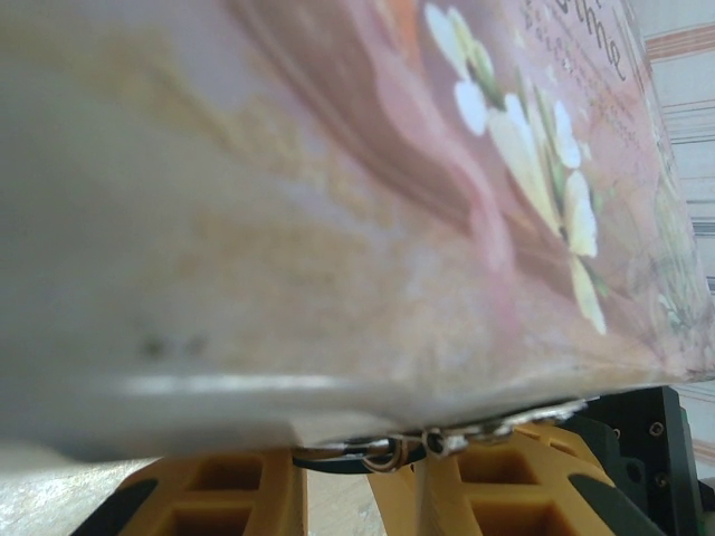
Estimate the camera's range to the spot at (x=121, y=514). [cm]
5.6 cm.

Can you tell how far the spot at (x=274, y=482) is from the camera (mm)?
The depth is 63 mm.

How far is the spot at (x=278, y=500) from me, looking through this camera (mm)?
The depth is 61 mm.

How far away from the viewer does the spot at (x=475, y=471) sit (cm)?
7.1 cm from the camera.

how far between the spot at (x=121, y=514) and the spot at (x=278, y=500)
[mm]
Just about 20 mm.

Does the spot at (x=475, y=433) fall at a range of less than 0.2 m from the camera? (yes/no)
Yes

